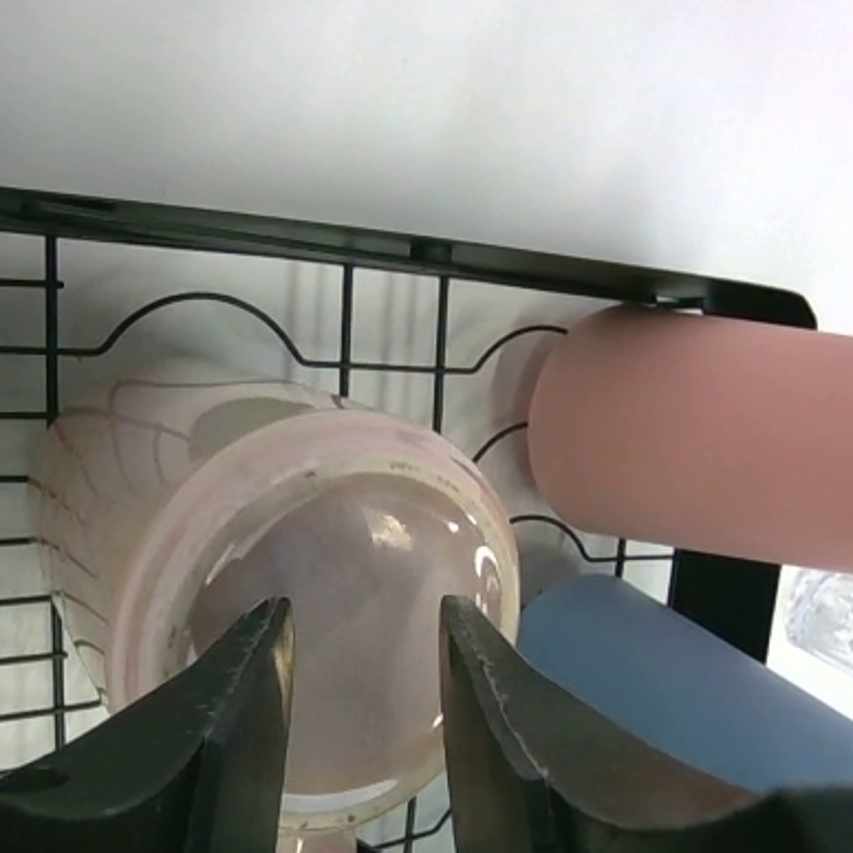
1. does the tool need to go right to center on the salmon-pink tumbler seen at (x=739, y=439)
yes
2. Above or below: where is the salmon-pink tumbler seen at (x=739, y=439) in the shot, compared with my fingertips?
above
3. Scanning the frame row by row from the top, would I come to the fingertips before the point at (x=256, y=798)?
yes
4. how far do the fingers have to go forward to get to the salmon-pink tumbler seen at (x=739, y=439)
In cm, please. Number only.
8.9
